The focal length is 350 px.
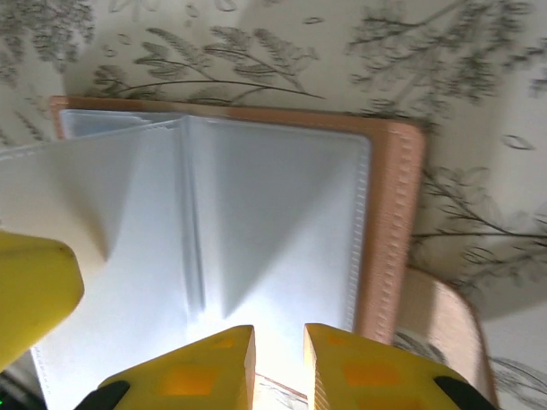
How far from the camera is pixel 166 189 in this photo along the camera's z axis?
4.80 inches

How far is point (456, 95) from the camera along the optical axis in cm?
8.2

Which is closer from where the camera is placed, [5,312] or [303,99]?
[5,312]

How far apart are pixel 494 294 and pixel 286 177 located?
65 mm

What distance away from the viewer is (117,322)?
0.360ft

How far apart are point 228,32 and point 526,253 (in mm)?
102

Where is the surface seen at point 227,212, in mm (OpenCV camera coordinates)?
(-16, 3, 123)

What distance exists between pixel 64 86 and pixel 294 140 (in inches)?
4.68

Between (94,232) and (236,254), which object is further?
(236,254)

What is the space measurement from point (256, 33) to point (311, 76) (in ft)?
0.071

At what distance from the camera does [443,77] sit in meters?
0.082

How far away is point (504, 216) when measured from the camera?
0.084 meters

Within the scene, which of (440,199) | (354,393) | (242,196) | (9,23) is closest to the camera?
(354,393)

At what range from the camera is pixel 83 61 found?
14.4cm

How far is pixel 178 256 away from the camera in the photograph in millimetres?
132

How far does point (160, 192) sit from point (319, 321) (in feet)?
0.227

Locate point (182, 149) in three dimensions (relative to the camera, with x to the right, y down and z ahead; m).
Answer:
(-0.032, -0.019, 0.123)

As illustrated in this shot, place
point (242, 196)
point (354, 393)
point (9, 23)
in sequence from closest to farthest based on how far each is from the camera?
point (354, 393)
point (242, 196)
point (9, 23)

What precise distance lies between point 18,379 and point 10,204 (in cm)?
38.1

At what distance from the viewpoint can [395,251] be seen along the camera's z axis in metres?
0.093

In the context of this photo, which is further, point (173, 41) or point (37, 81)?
point (37, 81)

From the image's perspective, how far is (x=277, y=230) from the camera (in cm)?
11.4

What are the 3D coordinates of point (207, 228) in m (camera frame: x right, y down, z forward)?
(-0.025, 0.009, 0.130)
